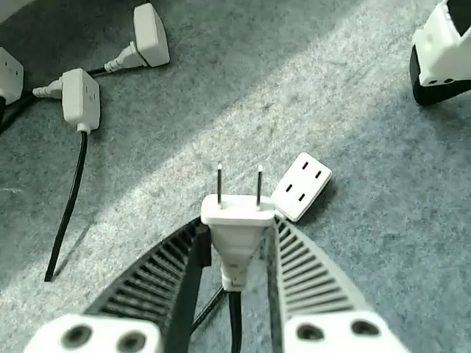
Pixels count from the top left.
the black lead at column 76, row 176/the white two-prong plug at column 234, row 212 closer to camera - the white two-prong plug
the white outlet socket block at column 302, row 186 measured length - 49 mm
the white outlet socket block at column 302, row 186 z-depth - 254 mm
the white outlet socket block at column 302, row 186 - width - 30 mm
